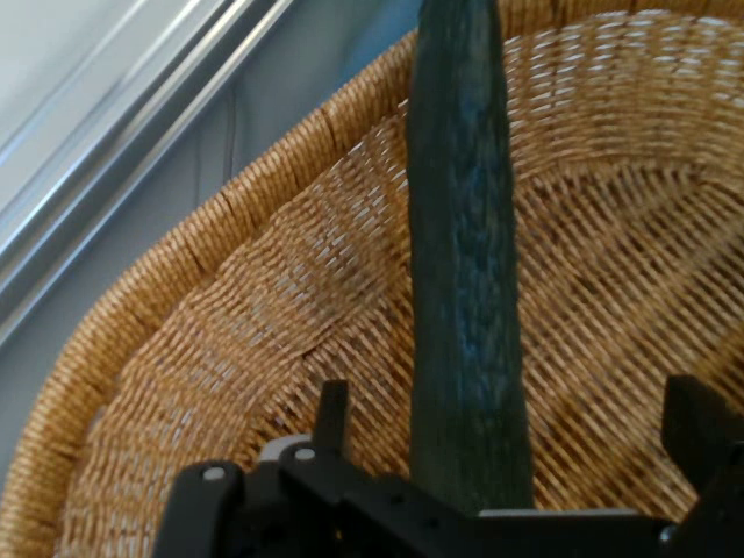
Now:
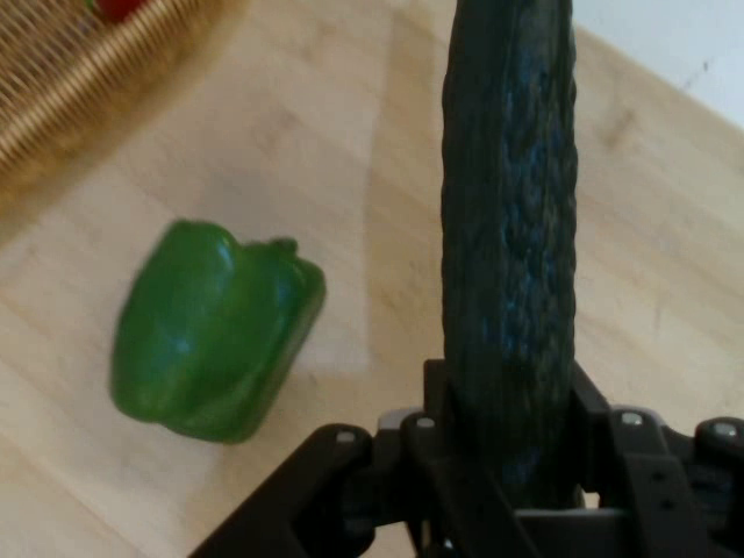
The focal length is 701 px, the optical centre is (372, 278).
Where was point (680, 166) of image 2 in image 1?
out of view
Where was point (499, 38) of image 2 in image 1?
moved
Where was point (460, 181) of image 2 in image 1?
moved
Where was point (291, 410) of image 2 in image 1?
out of view
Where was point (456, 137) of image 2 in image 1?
moved
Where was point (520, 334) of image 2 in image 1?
moved
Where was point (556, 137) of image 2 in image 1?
moved
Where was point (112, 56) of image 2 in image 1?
out of view
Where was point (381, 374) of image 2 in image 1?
out of view
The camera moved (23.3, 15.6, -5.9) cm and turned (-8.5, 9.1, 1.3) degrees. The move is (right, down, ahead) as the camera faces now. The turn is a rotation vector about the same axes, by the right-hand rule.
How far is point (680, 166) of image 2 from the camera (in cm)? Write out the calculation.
Match in image 1: out of view, so can't triangulate
Estimated depth: about 31.8 cm
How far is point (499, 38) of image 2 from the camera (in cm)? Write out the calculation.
Match in image 1: it moved, so can't triangulate
Estimated depth: about 13.9 cm
